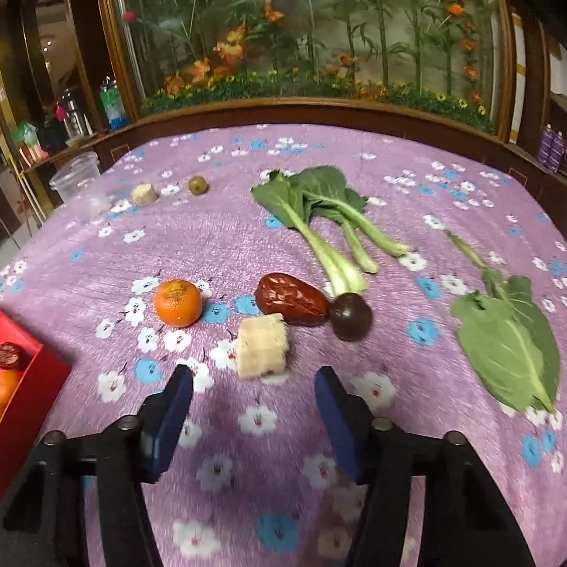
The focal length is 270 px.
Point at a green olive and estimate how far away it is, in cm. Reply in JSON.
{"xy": [196, 184], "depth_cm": 29.9}
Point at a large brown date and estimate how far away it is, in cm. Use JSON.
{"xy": [301, 304], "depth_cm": 15.6}
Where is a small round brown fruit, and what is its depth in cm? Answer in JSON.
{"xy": [349, 313], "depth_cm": 14.7}
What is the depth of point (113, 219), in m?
0.305
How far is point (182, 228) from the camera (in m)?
0.261
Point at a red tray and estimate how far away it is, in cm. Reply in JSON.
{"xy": [32, 392], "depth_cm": 13.2}
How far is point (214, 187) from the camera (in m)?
0.315
